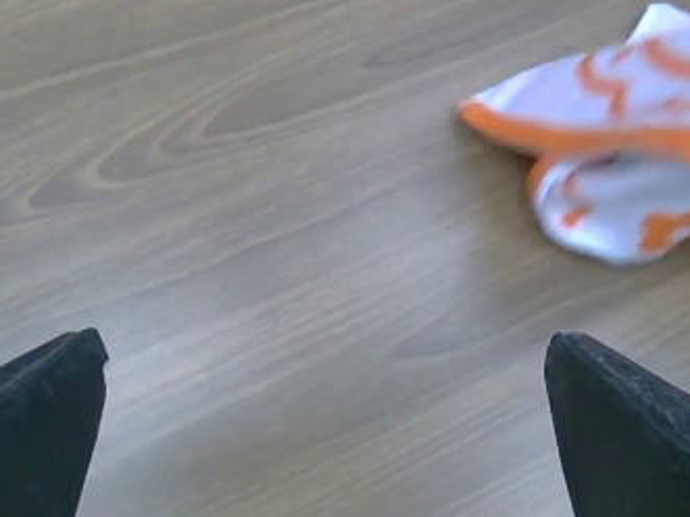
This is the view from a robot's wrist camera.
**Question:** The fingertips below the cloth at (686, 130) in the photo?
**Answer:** yep

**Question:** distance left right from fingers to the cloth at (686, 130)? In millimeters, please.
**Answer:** 137 right

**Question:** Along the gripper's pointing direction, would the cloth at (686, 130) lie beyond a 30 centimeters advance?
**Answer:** nope

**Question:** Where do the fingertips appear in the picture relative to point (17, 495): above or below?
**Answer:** above

